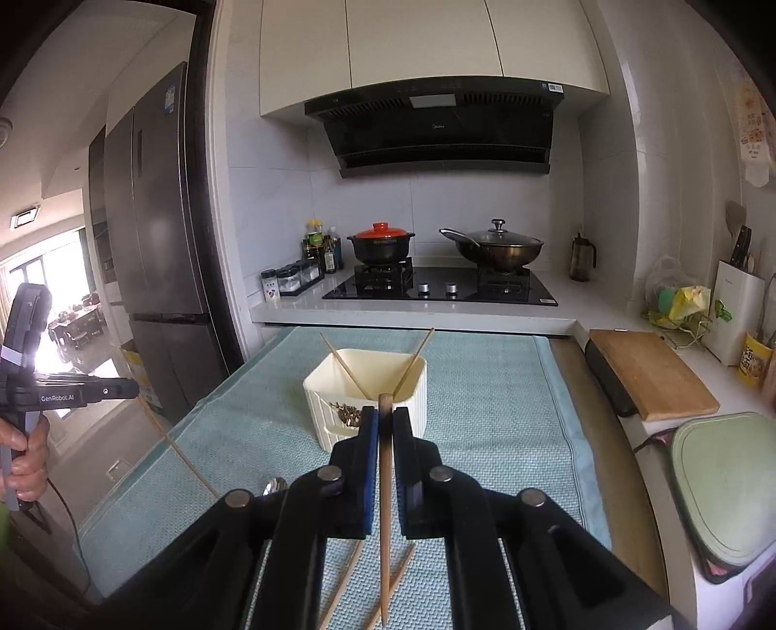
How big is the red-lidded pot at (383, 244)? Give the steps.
Physical size ≈ 20.2 cm
Edges: (352, 243), (409, 243)
Size in pixels = 409 - 352 = 57 px
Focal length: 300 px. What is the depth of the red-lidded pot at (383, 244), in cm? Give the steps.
Distance = focal length · physical size / size in pixels = 300 · 20.2 / 57 = 106.3 cm
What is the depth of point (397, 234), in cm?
100.5
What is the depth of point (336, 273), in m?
1.32
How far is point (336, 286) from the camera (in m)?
1.11
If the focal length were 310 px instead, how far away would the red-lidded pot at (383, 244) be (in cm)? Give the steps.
Distance = focal length · physical size / size in pixels = 310 · 20.2 / 57 = 109.9 cm
